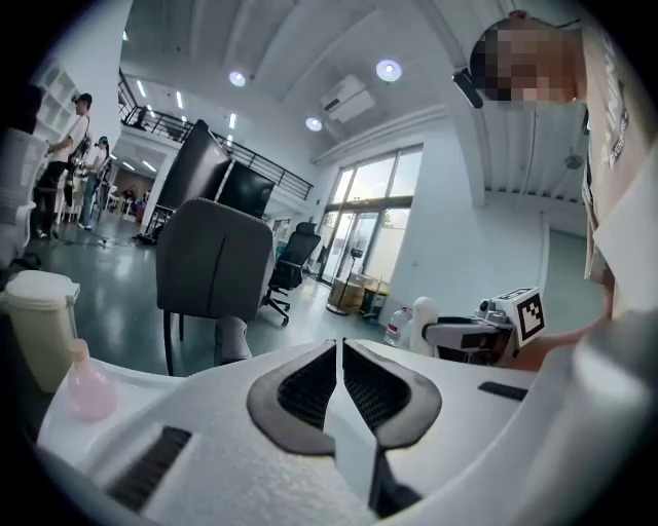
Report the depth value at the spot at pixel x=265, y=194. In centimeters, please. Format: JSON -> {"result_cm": 109.8}
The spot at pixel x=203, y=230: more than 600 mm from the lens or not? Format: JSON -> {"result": false}
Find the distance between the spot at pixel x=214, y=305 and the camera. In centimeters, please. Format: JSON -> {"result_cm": 47.6}
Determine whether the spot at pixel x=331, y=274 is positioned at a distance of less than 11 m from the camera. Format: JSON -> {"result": true}
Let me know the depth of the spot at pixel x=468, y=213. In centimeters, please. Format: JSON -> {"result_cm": 204.1}
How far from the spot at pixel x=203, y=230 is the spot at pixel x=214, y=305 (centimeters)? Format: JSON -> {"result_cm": 27.5}
